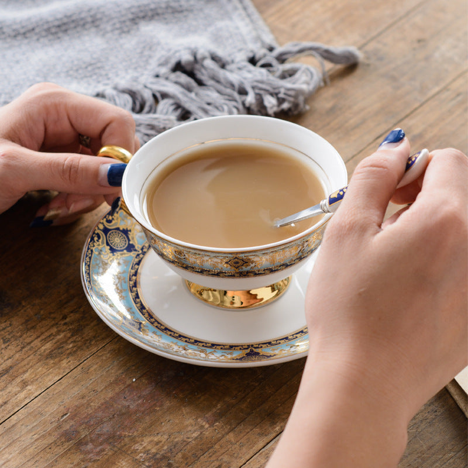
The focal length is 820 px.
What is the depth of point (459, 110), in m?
0.474
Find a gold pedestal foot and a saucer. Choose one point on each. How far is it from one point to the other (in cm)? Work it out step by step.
Gold pedestal foot: at (239, 296), depth ≈ 37.3 cm
Saucer: at (178, 310), depth ≈ 37.3 cm
Gap in the image plane ≈ 2.9 cm
Depth gap = 37.3 - 37.3 = 0.0 cm
Straight-line distance = √(gap in the image plane² + depth gap²) = √(2.9² + 0.0²) = 2.9 cm
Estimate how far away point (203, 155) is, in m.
0.409
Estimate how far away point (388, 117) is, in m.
0.477
